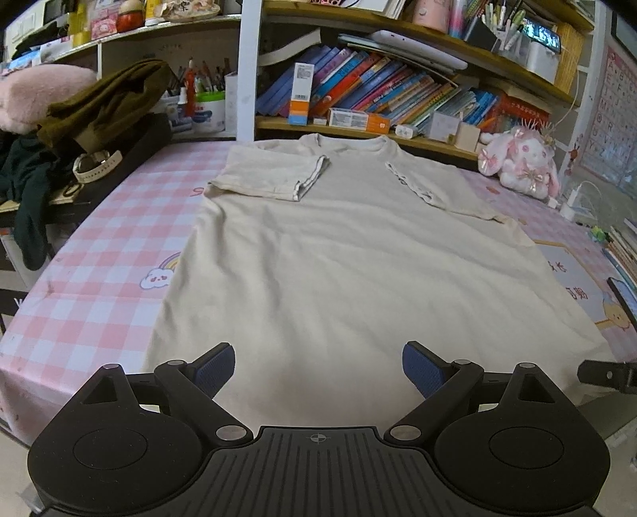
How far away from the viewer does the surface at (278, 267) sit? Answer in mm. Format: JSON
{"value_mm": 287}

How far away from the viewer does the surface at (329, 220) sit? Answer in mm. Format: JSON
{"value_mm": 363}

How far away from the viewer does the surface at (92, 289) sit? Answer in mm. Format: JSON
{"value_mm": 234}

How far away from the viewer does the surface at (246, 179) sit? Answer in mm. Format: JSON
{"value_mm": 405}

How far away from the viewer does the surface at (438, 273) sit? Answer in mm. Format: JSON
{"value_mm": 308}

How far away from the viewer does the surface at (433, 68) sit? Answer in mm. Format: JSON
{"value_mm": 532}

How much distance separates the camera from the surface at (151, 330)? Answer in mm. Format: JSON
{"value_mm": 213}

